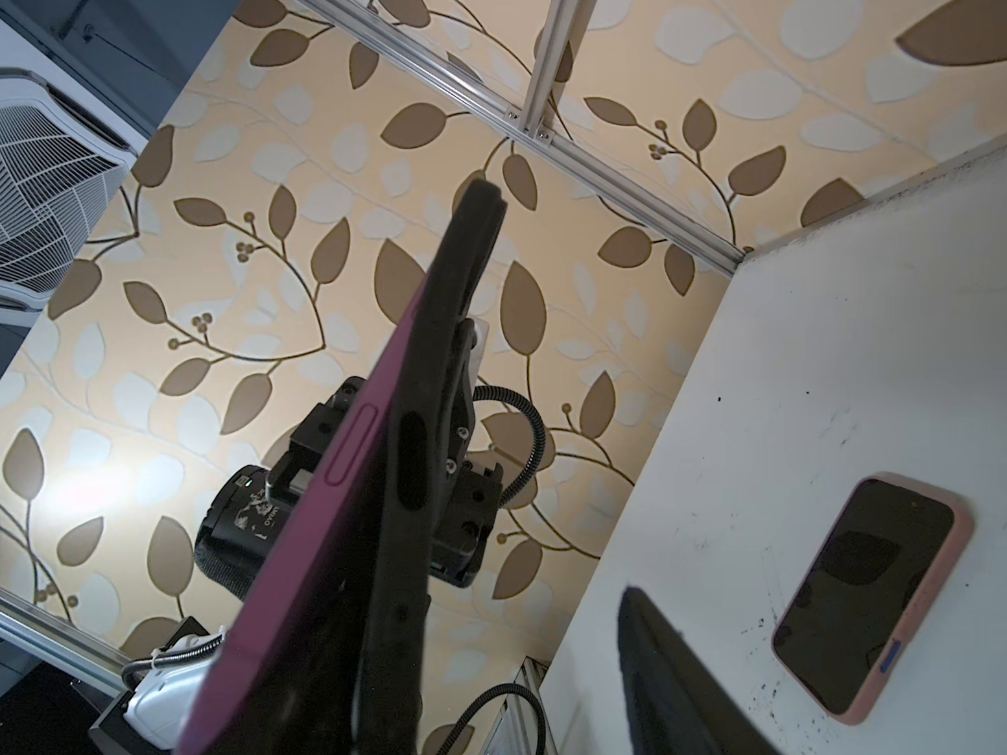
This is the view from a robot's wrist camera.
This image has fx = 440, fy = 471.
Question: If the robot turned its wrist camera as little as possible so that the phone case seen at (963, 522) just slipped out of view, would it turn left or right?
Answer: Left

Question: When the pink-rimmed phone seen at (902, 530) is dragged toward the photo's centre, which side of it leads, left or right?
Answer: Left

